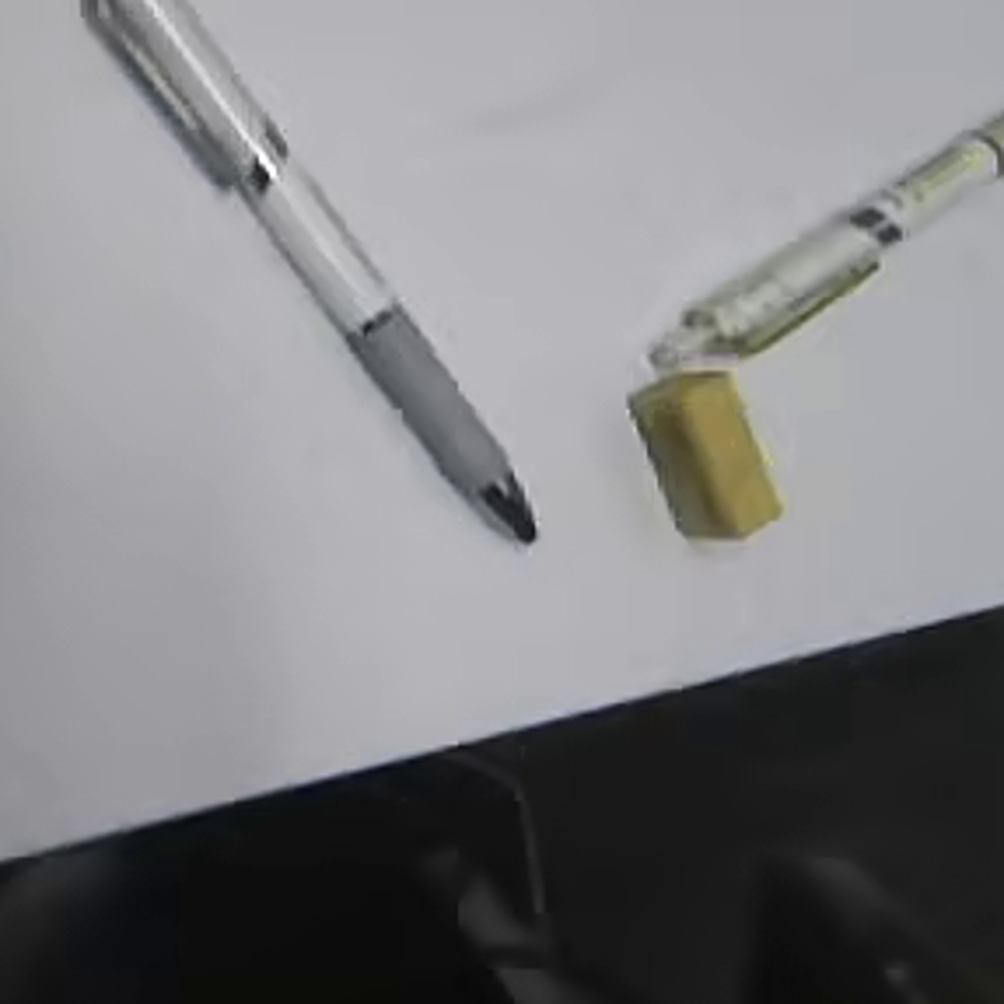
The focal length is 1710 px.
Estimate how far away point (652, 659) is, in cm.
34.5
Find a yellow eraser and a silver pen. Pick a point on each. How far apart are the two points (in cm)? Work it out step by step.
Yellow eraser: at (694, 421), depth ≈ 32.9 cm
Silver pen: at (134, 8), depth ≈ 29.9 cm
Offset in the image plane ≈ 12.4 cm
Depth offset = 32.9 − 29.9 = 3.0 cm
Straight-line distance = √(offset in the image plane² + depth offset²) = √(12.4² + 3.0²) = 12.8 cm
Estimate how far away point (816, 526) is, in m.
0.361
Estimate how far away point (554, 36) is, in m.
0.339
